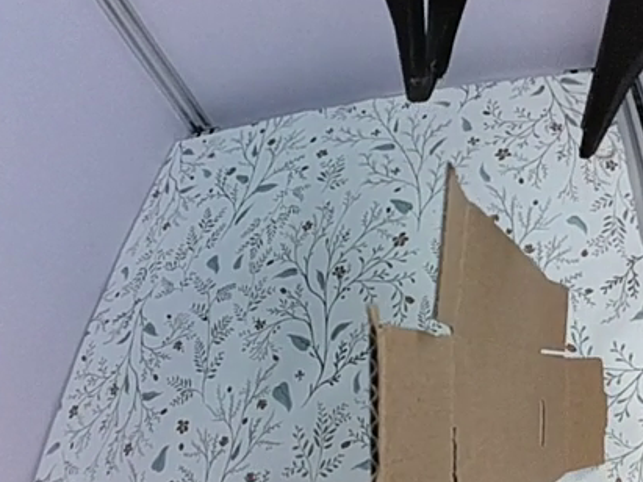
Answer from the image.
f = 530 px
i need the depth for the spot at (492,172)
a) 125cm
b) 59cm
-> b
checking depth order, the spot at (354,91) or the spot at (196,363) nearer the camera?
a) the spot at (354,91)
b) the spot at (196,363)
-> b
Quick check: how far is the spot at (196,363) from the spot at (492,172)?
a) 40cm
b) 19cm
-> a
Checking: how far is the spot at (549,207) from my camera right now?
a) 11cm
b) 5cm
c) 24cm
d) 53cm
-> d
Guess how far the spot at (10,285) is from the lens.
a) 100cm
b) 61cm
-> b
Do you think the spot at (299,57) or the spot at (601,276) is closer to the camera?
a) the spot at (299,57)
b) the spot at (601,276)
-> b
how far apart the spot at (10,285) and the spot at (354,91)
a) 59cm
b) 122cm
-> a
